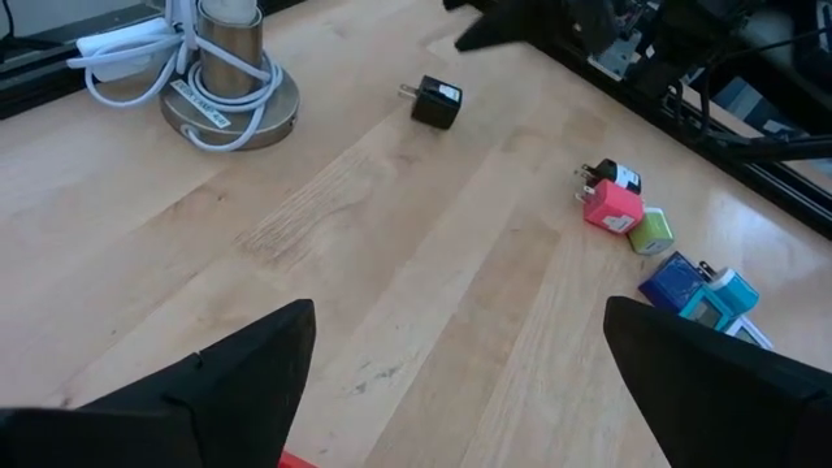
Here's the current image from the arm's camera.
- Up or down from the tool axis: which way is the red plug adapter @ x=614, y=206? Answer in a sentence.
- In the tool frame, the vertical direction toward the red plug adapter @ x=614, y=206 is down.
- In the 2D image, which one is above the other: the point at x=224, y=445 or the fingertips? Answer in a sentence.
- The fingertips appear above the point at x=224, y=445 in the 2D image.
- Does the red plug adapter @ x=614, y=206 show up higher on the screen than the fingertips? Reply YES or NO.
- YES.
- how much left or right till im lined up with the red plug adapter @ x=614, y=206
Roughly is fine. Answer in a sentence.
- The arm's lateral step to align the jaws with the red plug adapter @ x=614, y=206 is 6 inches to the right.
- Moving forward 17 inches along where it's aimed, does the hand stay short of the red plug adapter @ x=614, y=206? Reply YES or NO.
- NO
